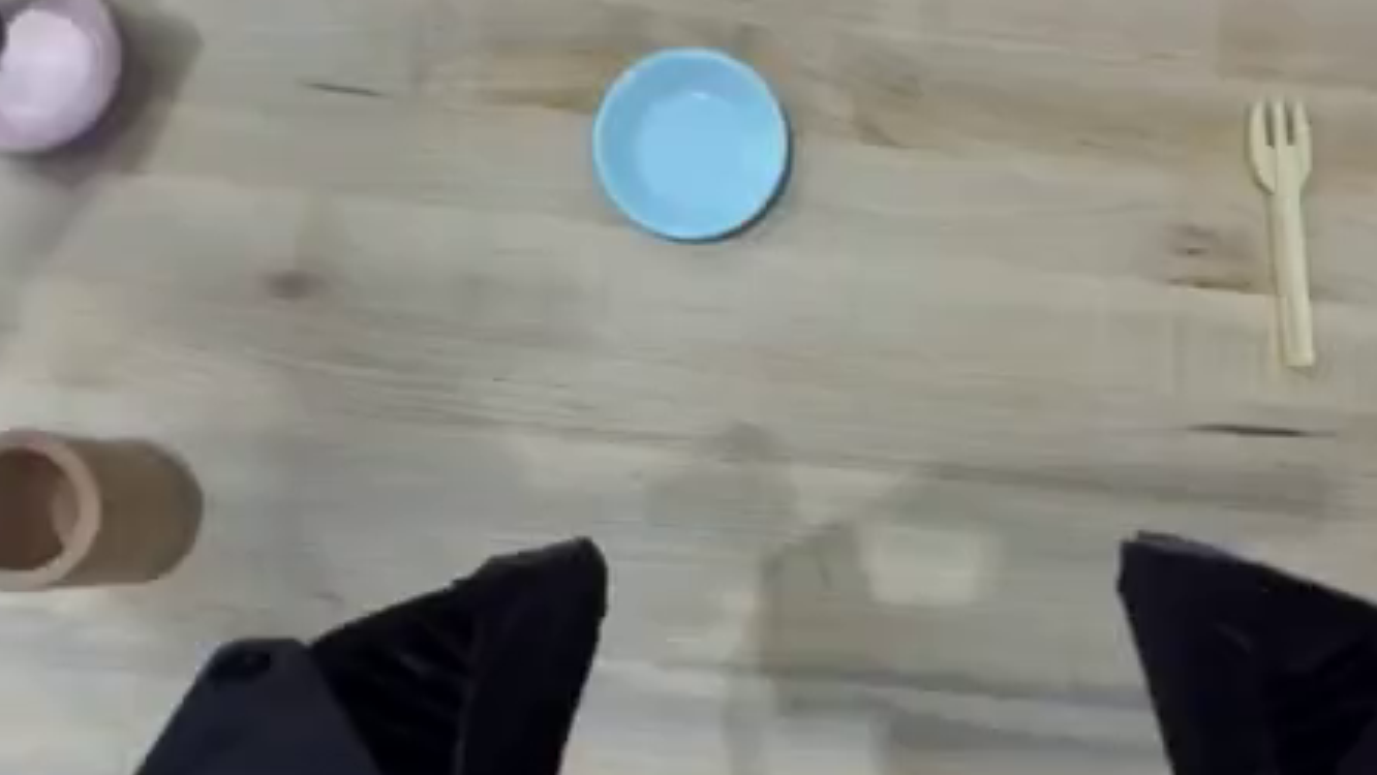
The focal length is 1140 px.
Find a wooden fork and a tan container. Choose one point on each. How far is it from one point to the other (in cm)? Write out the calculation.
Wooden fork: pixel (1288, 224), depth: about 47.7 cm
Tan container: pixel (63, 506), depth: about 44.0 cm
Difference in the image plane: about 50.4 cm
Depth difference = 47.7 - 44.0 = 3.7 cm
Total distance = sqrt(difference in the image plane^2 + depth difference^2) = sqrt(50.4^2 + 3.7^2) = 50.5 cm
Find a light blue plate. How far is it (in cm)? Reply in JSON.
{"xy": [686, 144], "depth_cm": 47.0}
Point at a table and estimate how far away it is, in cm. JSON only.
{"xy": [931, 351], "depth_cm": 47.5}
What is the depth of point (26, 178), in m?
0.465
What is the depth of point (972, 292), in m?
0.477
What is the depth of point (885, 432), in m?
0.473
